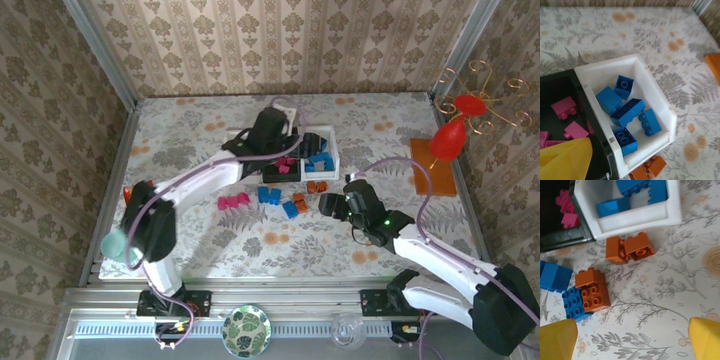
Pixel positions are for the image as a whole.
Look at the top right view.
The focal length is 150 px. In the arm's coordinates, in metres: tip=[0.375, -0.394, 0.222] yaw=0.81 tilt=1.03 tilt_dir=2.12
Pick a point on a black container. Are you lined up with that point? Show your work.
Black container: pixel (553, 86)
Spot straight below the gripper: (617, 160)
Error right in the picture ≈ -0.105 m
Error up in the picture ≈ 0.097 m
Picture right, in the arm's axes = (cos(yaw), sin(yaw)) = (cos(0.81), sin(0.81)) = (0.689, 0.724)
Picture up, in the arm's axes = (-sin(yaw), cos(yaw)) = (-0.724, 0.689)
Move = error right × picture right + error up × picture up = -0.105 × (0.689, 0.724) + 0.097 × (-0.724, 0.689) = (-0.143, -0.009) m
Target = tip + move = (0.375, -0.394) + (-0.143, -0.009) = (0.232, -0.403) m
Length of the move = √((-0.143)² + (-0.009)²) = 0.143 m
Lined up (within 0.02 m)? 0.143 ≥ 0.02, so no
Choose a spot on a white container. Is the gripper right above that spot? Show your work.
White container: pixel (655, 90)
Spot straight below the gripper: (617, 160)
Error right in the picture ≈ 0.054 m
Error up in the picture ≈ 0.116 m
Picture right, in the arm's axes = (cos(yaw), sin(yaw)) = (cos(0.81), sin(0.81)) = (0.689, 0.724)
Picture up, in the arm's axes = (-sin(yaw), cos(yaw)) = (-0.724, 0.689)
Move = error right × picture right + error up × picture up = 0.054 × (0.689, 0.724) + 0.116 × (-0.724, 0.689) = (-0.047, 0.119) m
Target = tip + move = (0.375, -0.394) + (-0.047, 0.119) = (0.328, -0.275) m
Length of the move = √((-0.047)² + 0.119²) = 0.128 m
Lined up (within 0.02 m)? 0.128 ≥ 0.02, so no
